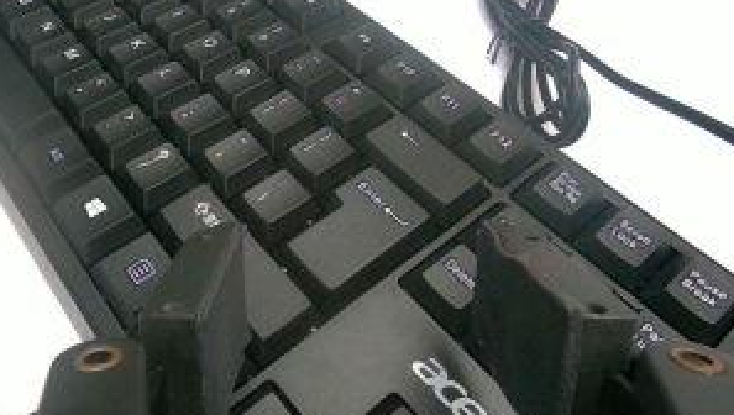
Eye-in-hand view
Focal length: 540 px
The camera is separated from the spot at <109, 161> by 14.3 cm.
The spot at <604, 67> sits 17.0 cm from the camera.
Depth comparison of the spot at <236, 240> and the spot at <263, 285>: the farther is the spot at <263, 285>.
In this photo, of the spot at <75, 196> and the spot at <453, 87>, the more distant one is the spot at <453, 87>.
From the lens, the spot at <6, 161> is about 14.3 cm away.
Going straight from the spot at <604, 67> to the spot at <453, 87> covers 4.6 cm.
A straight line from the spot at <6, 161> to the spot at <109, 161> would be 3.1 cm long.
